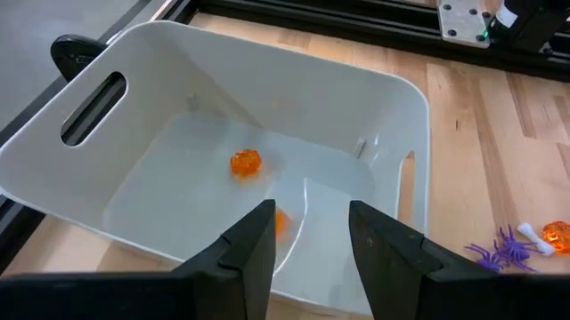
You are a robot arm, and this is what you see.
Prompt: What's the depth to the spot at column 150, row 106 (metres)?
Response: It's roughly 0.213 m from the lens.

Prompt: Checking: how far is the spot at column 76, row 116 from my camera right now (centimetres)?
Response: 16.8 cm.

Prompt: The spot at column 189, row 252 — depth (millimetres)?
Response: Approximately 187 mm.

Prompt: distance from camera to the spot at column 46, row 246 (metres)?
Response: Somewhere near 0.185 m.

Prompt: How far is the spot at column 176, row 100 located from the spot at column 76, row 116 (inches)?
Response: Roughly 3.0 in.

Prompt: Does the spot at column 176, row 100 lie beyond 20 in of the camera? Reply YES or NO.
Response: NO.

